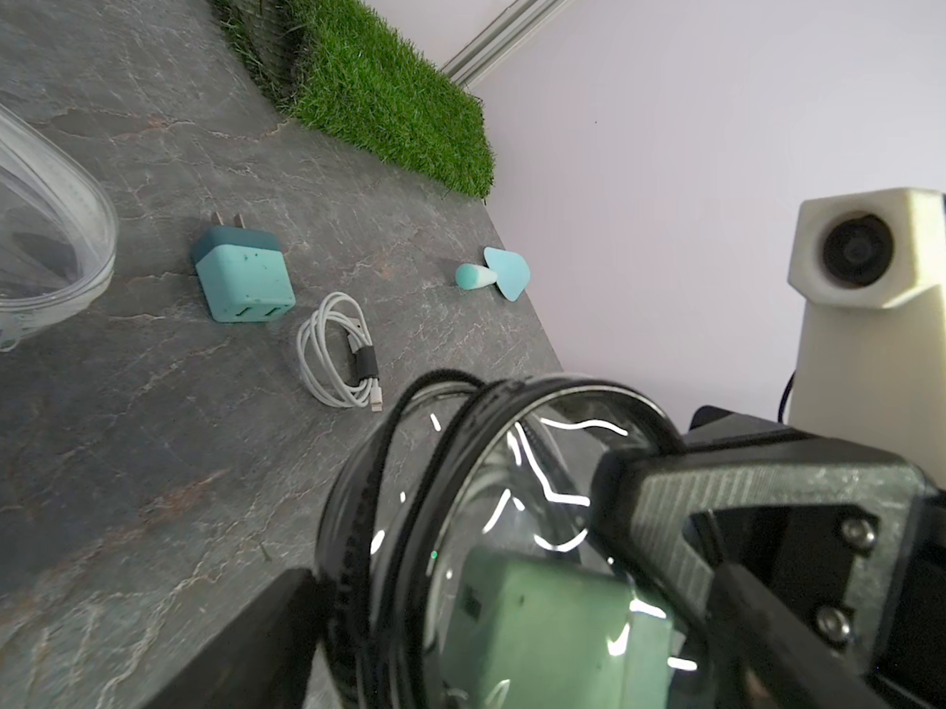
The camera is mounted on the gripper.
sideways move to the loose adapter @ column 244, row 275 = 5.6 inches to the left
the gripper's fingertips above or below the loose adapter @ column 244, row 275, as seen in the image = below
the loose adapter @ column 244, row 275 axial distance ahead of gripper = 7.2 inches
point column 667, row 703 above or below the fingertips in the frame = below
